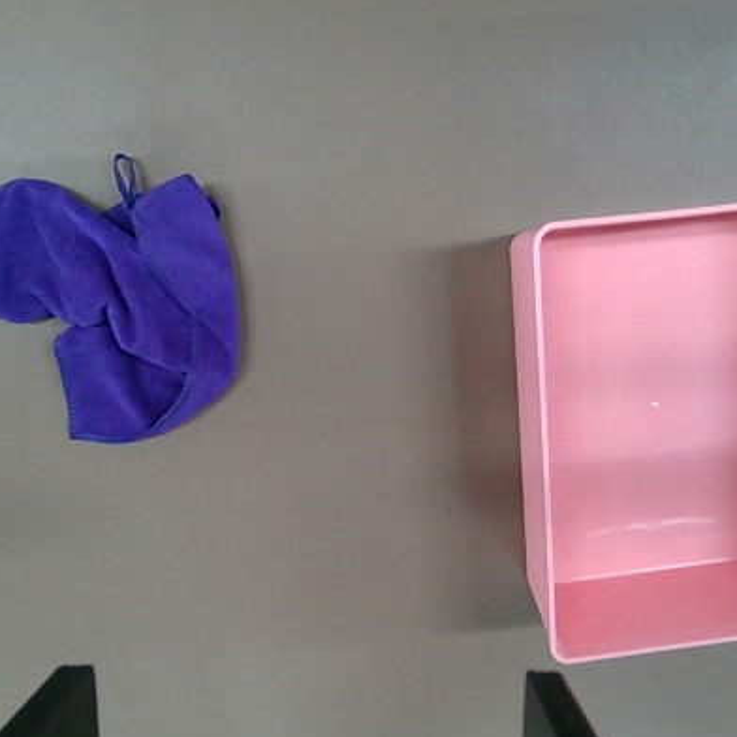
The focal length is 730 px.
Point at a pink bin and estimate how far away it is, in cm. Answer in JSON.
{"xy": [702, 350], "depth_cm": 58.3}
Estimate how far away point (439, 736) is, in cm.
67.4
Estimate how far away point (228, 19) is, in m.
0.505
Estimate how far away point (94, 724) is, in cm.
15.6
